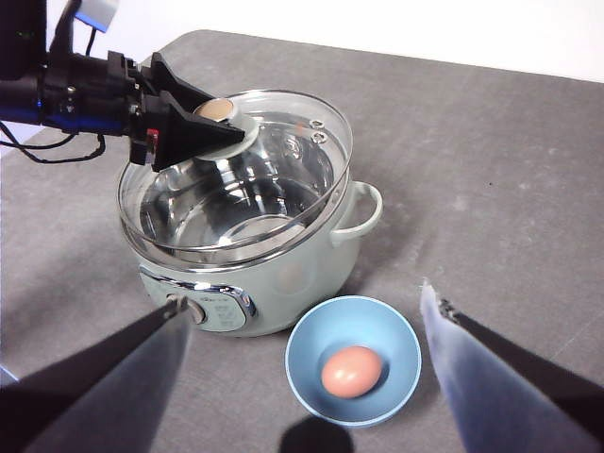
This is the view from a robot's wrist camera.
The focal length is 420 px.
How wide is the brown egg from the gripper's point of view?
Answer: 5.5 centimeters.
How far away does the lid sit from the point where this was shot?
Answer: 51.8 centimeters.
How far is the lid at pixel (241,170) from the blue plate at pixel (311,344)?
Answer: 22.7 centimeters.
